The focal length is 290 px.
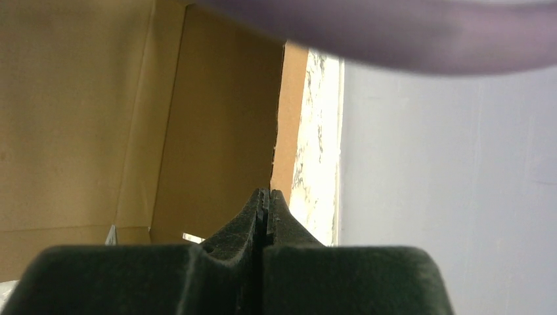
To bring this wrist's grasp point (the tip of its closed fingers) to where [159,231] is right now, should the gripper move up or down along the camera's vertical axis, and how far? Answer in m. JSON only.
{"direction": "down", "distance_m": 0.042}

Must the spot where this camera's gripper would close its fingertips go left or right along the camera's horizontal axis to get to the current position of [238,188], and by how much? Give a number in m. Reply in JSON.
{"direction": "left", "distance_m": 0.025}

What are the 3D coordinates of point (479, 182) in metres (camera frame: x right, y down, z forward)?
(0.333, 0.040, 0.472)

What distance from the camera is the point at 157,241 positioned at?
0.238 metres

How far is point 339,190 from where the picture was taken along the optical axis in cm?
60.2

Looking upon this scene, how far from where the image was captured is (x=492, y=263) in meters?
0.473

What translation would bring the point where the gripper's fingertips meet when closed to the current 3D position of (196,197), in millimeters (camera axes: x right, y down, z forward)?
(-61, 11, 74)

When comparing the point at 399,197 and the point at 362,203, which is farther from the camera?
the point at 362,203

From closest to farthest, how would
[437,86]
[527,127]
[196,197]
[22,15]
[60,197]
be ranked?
[22,15] → [60,197] → [196,197] → [527,127] → [437,86]

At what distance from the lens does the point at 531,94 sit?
1.387ft

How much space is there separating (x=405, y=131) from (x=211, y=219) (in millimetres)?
437

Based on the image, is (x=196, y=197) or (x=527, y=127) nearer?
(x=196, y=197)

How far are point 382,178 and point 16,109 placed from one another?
21.32 inches

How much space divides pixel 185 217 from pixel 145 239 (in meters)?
0.044

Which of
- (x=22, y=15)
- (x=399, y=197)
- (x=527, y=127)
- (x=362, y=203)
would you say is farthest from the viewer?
(x=362, y=203)

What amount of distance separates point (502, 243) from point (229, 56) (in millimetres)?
519

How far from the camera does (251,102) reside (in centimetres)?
20.5

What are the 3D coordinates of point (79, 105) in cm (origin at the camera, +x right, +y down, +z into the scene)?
(-13.2, -3.5, 18.5)

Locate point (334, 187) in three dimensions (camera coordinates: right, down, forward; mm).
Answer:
(110, 57, 577)

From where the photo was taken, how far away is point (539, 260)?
1.435 ft

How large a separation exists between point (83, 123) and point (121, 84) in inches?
1.51

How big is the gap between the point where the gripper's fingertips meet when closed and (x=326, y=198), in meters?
0.412

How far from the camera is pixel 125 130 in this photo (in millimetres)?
213

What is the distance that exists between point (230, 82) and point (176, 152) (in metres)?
0.074

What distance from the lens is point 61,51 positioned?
0.174m

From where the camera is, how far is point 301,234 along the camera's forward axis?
3.37 inches

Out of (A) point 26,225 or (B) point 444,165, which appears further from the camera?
(B) point 444,165
